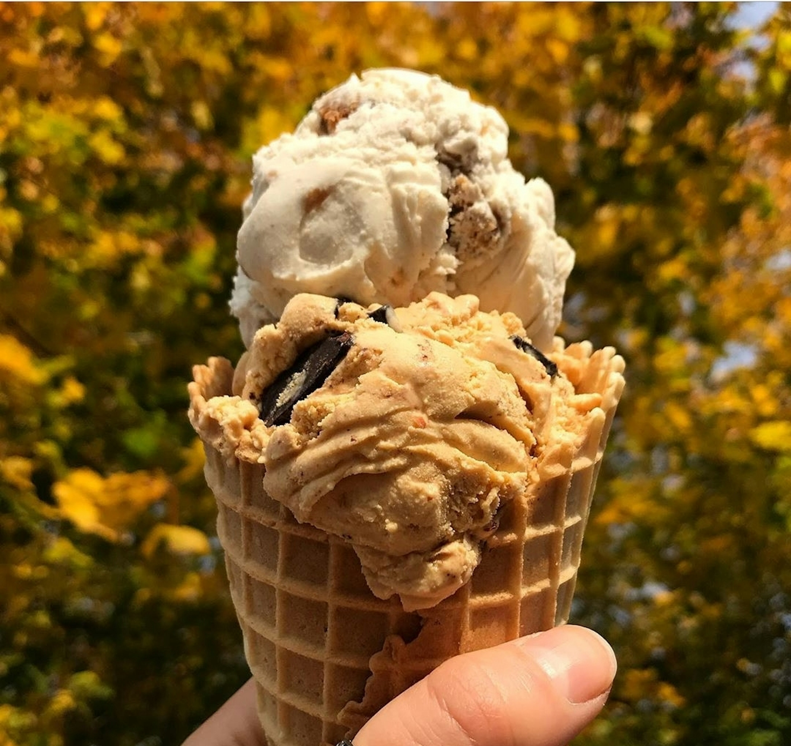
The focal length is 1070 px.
- teleop here, will the scoop of ice cream at [396, 429] fit between the pads at 3.6 inches open? Reply YES or NO.
- YES
- teleop here, will the vanilla ice cream scoop at [399, 210] fit between the pads at 3 inches open? Reply YES or NO.
- YES
- So how far away from us is the chocolate chunk in ice cream at [303, 378] in this picture? Answer in inches. Round it. Reply in plain English.
- Around 7 inches.
- Give me the depth of the vanilla ice cream scoop at [399, 210]. Answer in inches. Round it. Reply in plain English.
- It's roughly 7 inches from the lens.
